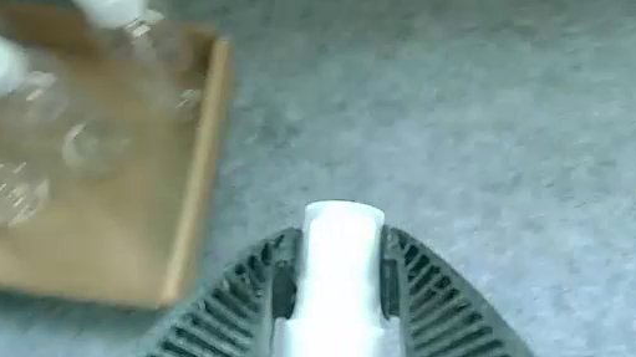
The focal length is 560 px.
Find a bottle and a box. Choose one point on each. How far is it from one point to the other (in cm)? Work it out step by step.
Bottle: pixel (135, 27), depth ≈ 24.8 cm
Box: pixel (115, 239), depth ≈ 31.4 cm
Gap across the image ≈ 11.2 cm
Depth gap = 31.4 - 24.8 = 6.6 cm
Straight-line distance = √(gap across the image² + depth gap²) = √(11.2² + 6.6²) = 13.0 cm
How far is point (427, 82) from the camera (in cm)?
36.3
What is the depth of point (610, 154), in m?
0.357
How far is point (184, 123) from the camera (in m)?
0.339
